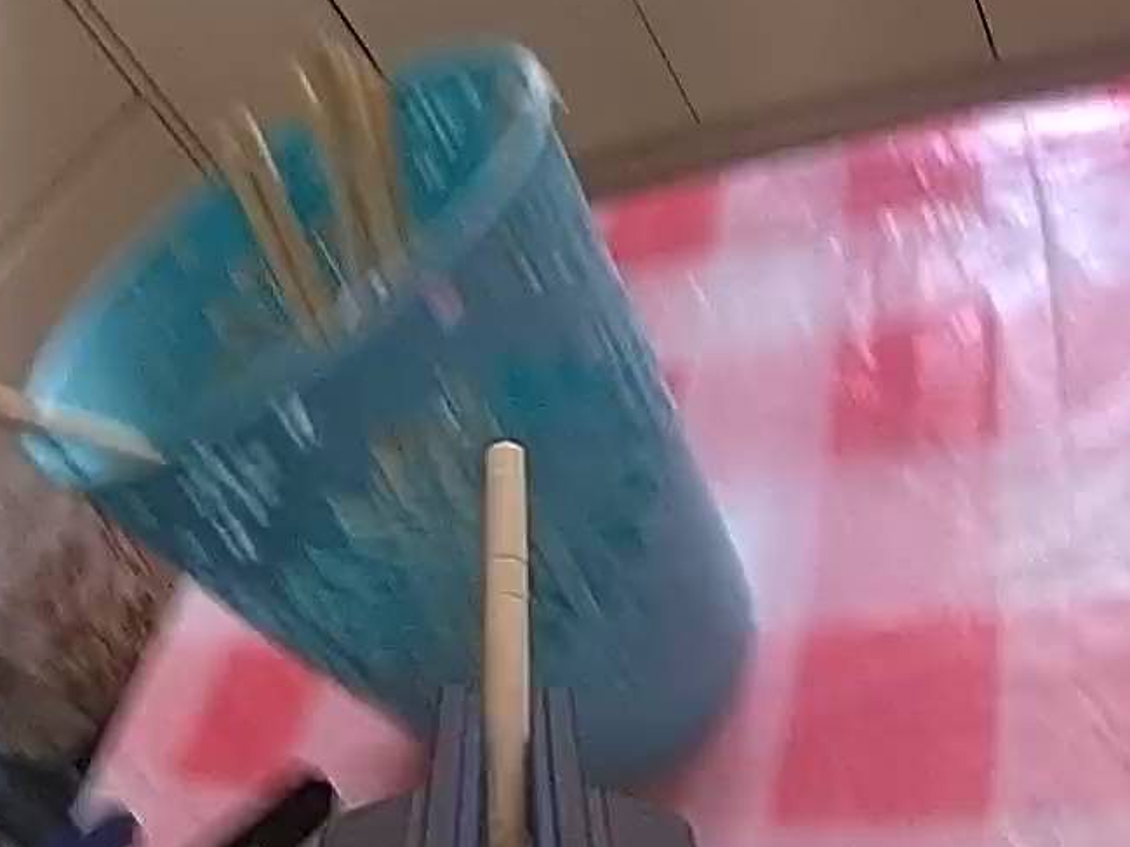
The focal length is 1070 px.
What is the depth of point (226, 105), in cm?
147.0
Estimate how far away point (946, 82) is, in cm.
108.1
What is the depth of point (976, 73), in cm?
105.8
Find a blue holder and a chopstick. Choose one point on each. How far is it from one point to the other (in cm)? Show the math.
Blue holder: pixel (405, 477), depth ≈ 20.4 cm
Chopstick: pixel (503, 618), depth ≈ 14.2 cm
Offset in the image plane ≈ 2.6 cm
Depth offset = 20.4 − 14.2 = 6.2 cm
Distance = √(offset in the image plane² + depth offset²) = √(2.6² + 6.2²) = 6.7 cm
